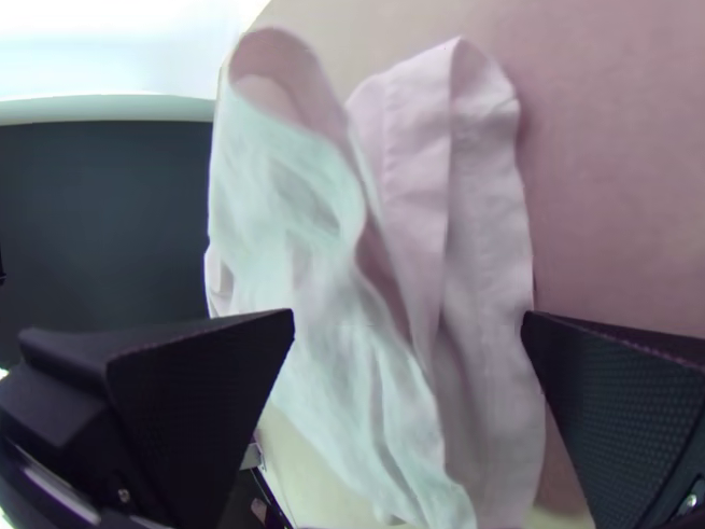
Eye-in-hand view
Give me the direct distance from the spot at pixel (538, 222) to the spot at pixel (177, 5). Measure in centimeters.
54.0 cm.

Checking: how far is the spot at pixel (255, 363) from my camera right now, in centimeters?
9.1 cm.

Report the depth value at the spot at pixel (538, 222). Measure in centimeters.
9.9 cm.

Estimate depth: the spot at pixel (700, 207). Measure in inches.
2.3 in.

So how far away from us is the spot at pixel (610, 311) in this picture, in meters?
0.084 m.

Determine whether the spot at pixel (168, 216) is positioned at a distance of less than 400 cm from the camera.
Yep.

